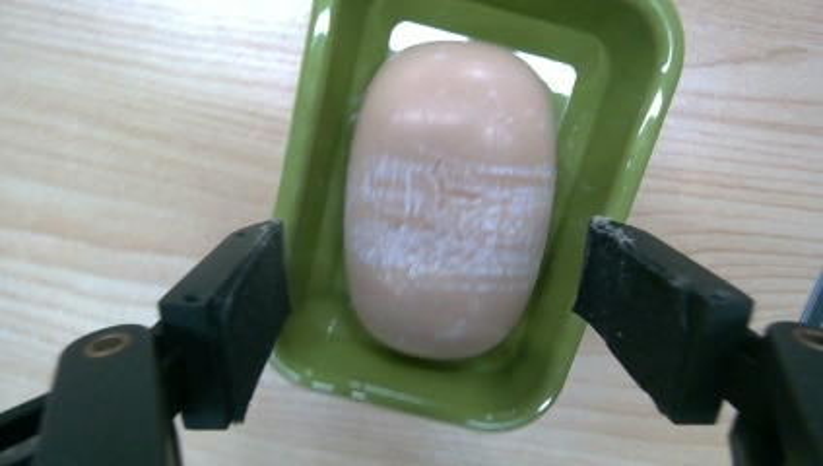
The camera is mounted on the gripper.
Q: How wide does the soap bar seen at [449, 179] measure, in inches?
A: 2.1 in.
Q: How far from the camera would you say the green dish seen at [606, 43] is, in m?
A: 0.118 m.
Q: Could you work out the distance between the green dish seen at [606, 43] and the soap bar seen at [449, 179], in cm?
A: 6.8 cm.
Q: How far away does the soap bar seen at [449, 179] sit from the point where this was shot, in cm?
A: 9.2 cm.
